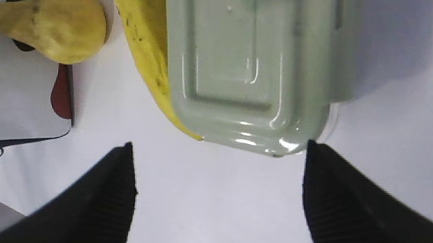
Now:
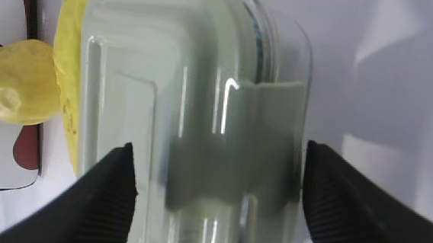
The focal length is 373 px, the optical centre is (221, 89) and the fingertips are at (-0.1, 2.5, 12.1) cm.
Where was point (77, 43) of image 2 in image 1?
out of view
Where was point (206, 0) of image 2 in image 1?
out of view
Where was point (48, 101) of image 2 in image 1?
[93, 35]
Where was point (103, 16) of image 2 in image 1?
out of view
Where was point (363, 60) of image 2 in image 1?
out of view
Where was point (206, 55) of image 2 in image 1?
out of view
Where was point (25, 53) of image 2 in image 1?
out of view
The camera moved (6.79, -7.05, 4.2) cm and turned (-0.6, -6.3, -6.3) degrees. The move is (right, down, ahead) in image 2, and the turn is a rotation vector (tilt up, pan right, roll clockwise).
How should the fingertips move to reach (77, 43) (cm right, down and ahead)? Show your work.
Match in image 1: out of view, so can't triangulate
Depth by eye ≈ 23.7 cm
Right of the camera = (x - centre x) * depth / focal length = (77 - 221) * 23.7 / 373 = -9.1 cm
Down from the camera = (y - centre y) * depth / focal length = (43 - 89) * 23.7 / 373 = -2.9 cm
From the fingertips = (right, down, depth) - fingertips = (-9.1, -2.9, 23.7) - (-0.1, 2.5, 12.1) = (-9.0, -5.4, 11.6) cm
Between the fingers? no
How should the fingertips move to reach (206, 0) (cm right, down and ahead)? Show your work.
Match in image 1: out of view, so can't triangulate
Depth by eye ≈ 11.0 cm
Right of the camera = (x - centre x) * depth / focal length = (206 - 221) * 11.0 / 373 = -0.4 cm
Down from the camera = (y - centre y) * depth / focal length = (0 - 89) * 11.0 / 373 = -2.6 cm
From the fingertips = (right, down, depth) - fingertips = (-0.4, -2.6, 11.0) - (-0.1, 2.5, 12.1) = (-0.3, -5.1, -1.1) cm
Between the fingers? no
